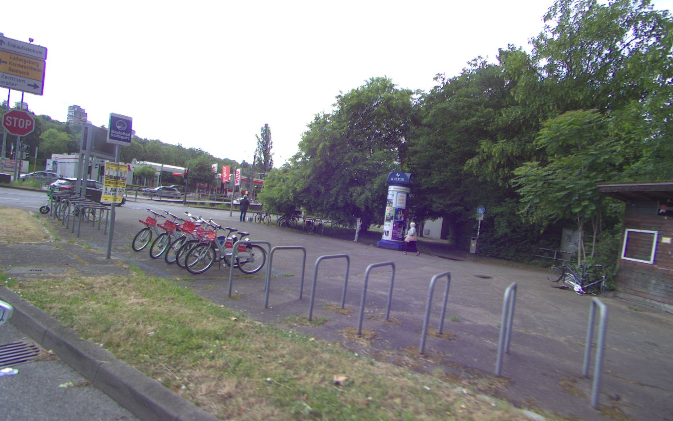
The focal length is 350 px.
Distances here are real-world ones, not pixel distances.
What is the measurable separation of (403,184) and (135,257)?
13.5 m

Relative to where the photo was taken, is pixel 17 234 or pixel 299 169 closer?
pixel 17 234

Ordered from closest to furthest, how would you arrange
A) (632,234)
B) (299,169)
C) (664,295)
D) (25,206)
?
(664,295) < (632,234) < (25,206) < (299,169)

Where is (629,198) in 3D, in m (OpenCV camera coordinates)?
(7.61, -0.55, 9.02)

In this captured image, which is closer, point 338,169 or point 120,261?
point 120,261

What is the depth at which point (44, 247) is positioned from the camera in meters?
8.04

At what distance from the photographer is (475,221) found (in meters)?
20.3

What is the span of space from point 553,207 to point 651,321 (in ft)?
12.9

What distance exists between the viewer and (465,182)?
2037 cm

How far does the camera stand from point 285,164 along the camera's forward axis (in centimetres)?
2709

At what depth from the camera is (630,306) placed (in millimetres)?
8259

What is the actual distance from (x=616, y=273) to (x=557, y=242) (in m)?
10.1

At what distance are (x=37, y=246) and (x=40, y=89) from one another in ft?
26.4

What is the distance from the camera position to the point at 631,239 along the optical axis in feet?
29.2

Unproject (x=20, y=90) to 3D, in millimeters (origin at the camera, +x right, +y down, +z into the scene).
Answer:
(-11514, -4524, 12561)

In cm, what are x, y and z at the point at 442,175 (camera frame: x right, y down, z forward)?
(618, -249, 2035)

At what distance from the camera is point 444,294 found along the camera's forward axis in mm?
7331

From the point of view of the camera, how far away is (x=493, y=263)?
1809cm

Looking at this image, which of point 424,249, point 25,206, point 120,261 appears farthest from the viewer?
point 424,249

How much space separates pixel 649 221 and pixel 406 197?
10987 mm

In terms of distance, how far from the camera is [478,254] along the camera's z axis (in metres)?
20.0

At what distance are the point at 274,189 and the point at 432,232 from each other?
949 inches

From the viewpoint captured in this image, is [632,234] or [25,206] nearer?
[632,234]
